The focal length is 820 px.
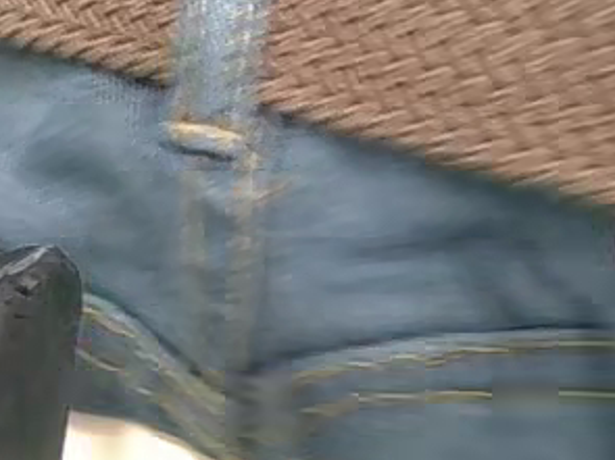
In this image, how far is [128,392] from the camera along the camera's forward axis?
0.130 meters

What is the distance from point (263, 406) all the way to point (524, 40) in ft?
0.206

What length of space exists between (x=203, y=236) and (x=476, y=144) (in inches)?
1.55

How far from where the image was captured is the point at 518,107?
100 millimetres

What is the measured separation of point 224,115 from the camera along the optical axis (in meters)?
0.110

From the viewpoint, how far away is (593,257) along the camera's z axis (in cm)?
10.1

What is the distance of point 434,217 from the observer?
107 millimetres

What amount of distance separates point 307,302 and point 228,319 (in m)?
0.012

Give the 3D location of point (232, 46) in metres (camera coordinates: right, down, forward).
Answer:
(-0.010, -0.025, 0.111)

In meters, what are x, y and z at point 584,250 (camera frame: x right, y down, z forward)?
(0.034, 0.002, 0.101)

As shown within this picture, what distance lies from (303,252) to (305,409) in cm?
2.4

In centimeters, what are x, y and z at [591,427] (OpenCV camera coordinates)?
(3.6, 2.5, 10.7)

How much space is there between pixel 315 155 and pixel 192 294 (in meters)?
0.027

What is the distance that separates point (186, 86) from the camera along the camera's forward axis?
4.42 inches

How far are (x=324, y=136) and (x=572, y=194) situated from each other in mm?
32

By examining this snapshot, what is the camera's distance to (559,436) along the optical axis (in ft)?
0.360

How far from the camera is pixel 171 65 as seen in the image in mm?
113

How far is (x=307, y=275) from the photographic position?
112 mm
